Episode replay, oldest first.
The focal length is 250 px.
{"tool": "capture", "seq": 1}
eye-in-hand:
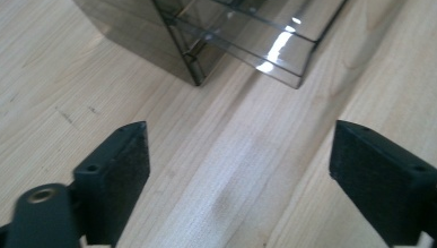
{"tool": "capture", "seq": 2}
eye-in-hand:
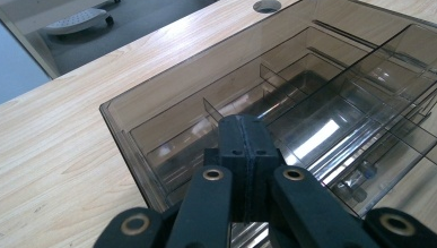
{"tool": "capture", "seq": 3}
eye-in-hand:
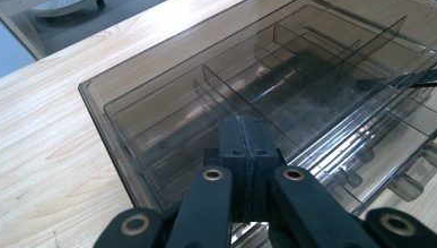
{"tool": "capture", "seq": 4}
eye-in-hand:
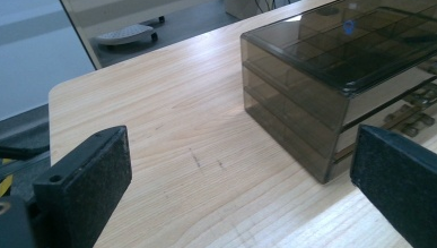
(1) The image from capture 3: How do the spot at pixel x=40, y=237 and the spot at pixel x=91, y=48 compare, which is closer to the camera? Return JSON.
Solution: {"value": "spot at pixel x=40, y=237"}
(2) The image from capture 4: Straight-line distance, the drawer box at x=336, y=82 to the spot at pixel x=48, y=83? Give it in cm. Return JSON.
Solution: {"value_cm": 141.9}
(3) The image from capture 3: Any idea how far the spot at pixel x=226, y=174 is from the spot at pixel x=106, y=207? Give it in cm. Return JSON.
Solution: {"value_cm": 27.5}
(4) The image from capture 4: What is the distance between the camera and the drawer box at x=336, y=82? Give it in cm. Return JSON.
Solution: {"value_cm": 17.2}
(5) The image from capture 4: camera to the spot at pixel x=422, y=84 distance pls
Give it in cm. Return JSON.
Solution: {"value_cm": 21.2}
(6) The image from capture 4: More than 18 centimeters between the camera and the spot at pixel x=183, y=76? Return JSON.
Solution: {"value": true}
